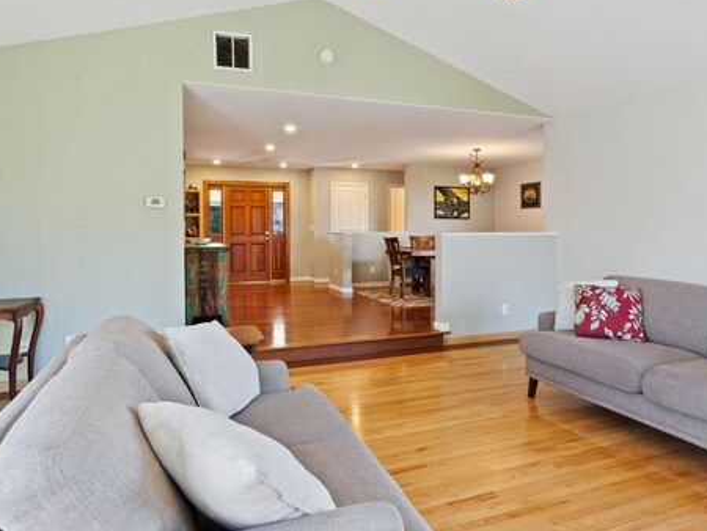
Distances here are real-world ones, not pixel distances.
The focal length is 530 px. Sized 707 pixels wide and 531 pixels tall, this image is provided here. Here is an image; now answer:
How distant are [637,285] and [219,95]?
151 inches

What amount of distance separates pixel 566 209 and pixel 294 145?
3816 millimetres

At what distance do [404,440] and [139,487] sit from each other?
2.23 meters

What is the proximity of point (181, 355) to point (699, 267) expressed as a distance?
13.1 feet

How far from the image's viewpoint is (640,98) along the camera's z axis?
4.52 meters

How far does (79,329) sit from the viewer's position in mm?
4446

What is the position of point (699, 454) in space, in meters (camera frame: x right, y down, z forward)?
(1.93, 1.05, 2.86)

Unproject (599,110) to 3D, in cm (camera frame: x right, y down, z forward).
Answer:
(245, -154, 499)

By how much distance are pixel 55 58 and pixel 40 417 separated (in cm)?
392

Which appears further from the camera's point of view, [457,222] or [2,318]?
[457,222]

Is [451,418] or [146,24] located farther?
[146,24]

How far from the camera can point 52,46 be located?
4.21m

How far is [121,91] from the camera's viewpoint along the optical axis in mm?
4356

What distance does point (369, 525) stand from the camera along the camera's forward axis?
1.22m

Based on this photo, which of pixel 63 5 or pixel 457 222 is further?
pixel 457 222

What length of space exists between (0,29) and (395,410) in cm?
381

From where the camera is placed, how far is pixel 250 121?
19.4ft

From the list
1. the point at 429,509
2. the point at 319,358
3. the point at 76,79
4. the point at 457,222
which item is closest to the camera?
the point at 429,509

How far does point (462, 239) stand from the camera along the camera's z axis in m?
5.56

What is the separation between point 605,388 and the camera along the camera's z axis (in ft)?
10.3

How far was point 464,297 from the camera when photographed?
5576mm

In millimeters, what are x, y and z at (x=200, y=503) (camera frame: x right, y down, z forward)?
(-346, 545, 1301)

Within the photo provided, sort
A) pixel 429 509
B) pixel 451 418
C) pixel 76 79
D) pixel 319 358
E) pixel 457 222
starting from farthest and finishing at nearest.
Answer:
pixel 457 222 > pixel 319 358 > pixel 76 79 > pixel 451 418 > pixel 429 509
